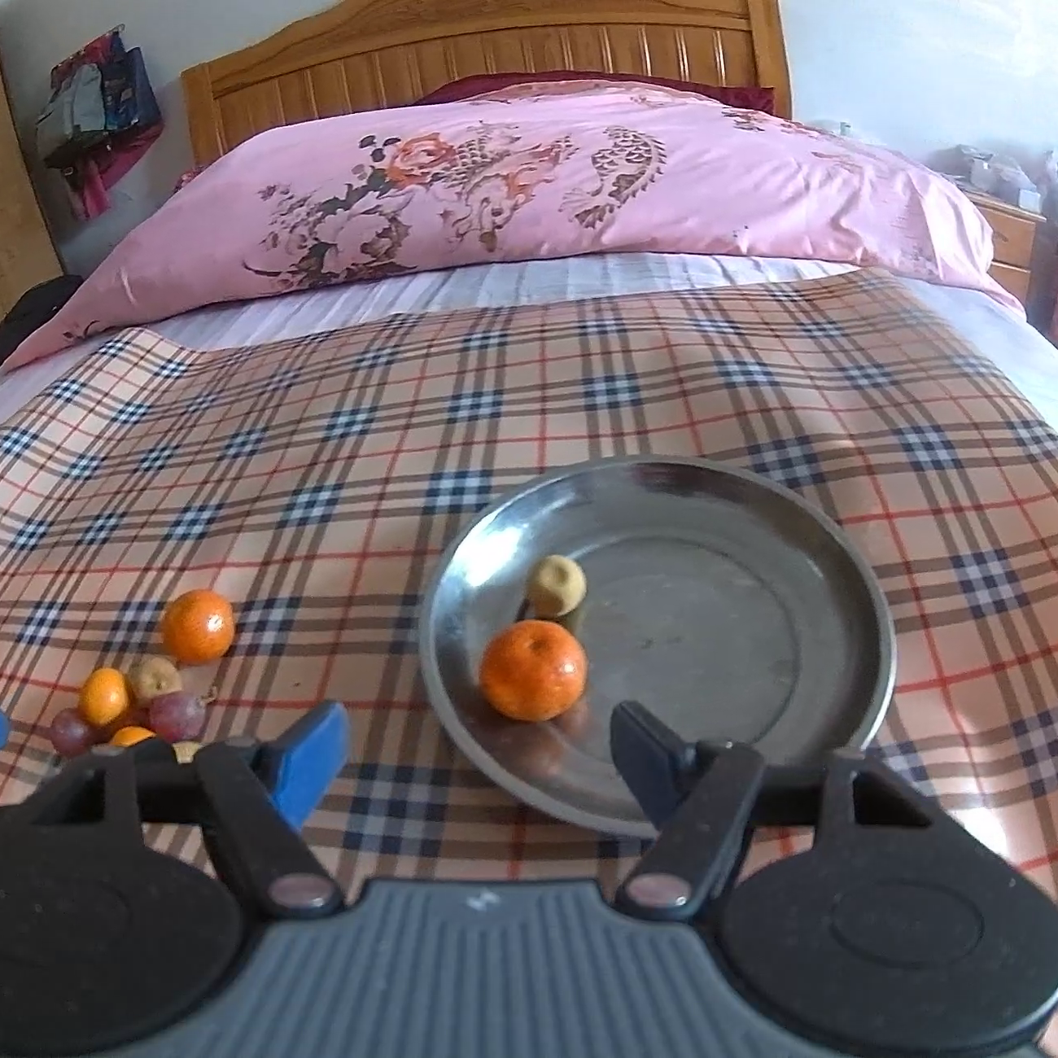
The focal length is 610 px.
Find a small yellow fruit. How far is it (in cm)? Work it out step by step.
Position in the image: (555, 585)
Edge pixels: (527, 600), (583, 572)
Apparent span = sqrt((583 - 527)^2 + (600 - 572)^2) = 63 px
Real span: about 2.9 cm
Distance = focal length * real span / apparent span = 610 * 2.9 / 63 = 28.1 cm
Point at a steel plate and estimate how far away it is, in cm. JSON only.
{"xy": [731, 611], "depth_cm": 27.9}
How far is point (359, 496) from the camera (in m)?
0.380
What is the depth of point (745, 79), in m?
1.270
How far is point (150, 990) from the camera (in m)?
0.038
